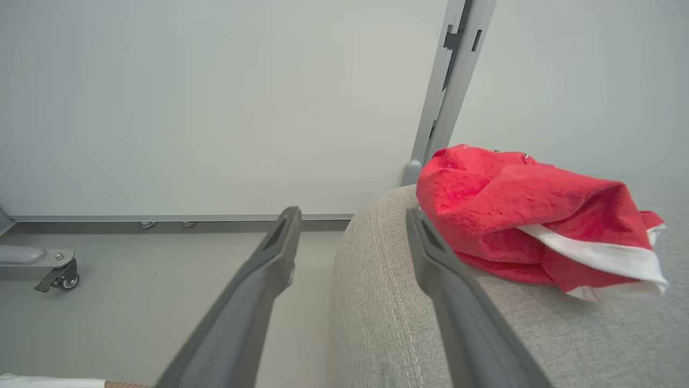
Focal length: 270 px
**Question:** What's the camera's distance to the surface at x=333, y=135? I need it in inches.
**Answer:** 21.4 inches

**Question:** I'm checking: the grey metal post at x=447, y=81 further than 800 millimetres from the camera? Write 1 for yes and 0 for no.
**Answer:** 0

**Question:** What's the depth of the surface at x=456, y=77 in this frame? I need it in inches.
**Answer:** 19.8 inches

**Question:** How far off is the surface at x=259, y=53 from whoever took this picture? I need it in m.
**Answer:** 0.442 metres

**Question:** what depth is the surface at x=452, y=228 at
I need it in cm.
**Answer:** 18.3 centimetres

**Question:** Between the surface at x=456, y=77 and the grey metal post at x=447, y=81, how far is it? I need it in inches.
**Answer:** 0.7 inches

